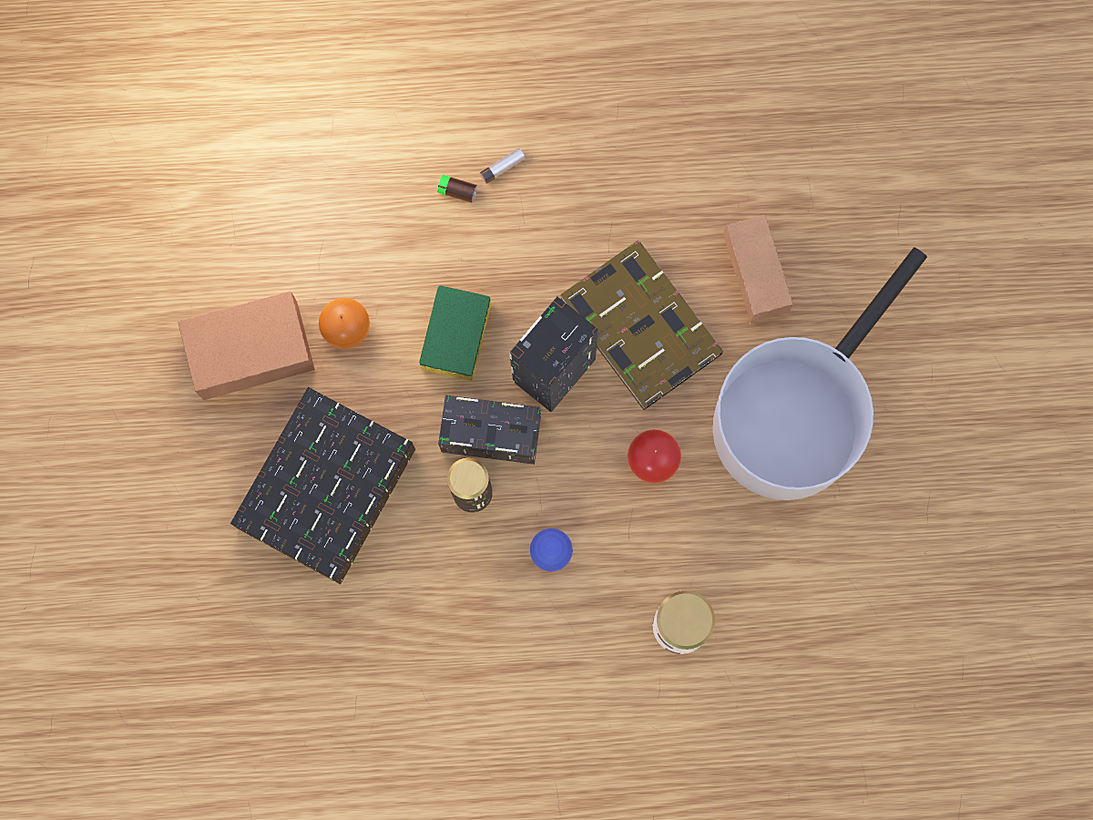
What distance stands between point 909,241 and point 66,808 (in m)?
1.356

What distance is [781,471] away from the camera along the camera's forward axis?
2.405 meters

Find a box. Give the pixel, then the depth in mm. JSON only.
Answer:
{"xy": [246, 345], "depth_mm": 2386}

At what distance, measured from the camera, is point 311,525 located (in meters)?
2.340

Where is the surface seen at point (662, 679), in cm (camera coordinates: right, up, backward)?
(15.3, -35.4, -235.8)

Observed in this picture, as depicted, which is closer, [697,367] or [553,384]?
[553,384]

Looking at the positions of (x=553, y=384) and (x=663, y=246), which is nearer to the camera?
(x=553, y=384)

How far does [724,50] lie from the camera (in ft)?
8.280

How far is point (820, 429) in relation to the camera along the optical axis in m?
2.416

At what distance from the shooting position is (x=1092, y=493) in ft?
7.875

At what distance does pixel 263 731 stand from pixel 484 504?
41.3 cm

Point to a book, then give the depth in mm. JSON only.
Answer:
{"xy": [642, 324], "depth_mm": 2427}

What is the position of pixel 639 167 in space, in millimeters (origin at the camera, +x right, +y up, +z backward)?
(130, 337, -2492)

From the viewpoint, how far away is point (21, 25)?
99.98 inches

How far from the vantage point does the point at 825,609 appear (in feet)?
7.788

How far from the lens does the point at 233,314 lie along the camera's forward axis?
7.856 feet

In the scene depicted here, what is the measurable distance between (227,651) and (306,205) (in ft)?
2.033

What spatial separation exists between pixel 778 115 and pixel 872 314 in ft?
1.169
